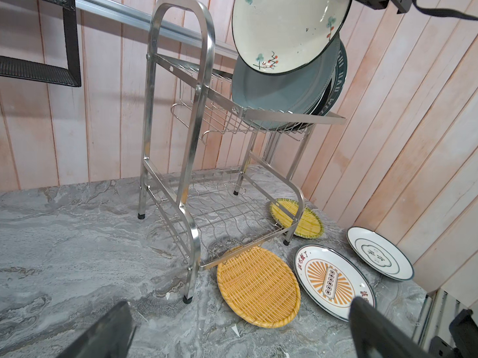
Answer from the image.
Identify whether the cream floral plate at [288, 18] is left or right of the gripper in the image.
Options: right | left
right

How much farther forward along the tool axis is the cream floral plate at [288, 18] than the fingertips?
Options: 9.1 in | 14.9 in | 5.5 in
14.9 in

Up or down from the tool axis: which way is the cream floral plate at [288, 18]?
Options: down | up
up

